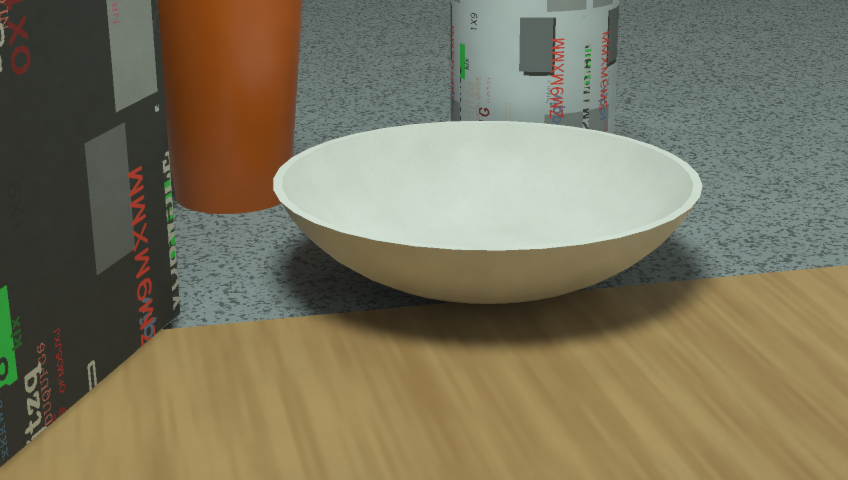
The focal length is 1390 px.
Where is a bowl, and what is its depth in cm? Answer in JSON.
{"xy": [487, 206], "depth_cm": 52.7}
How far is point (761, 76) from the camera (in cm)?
76.5
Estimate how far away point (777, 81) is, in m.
0.75
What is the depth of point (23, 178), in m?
0.35
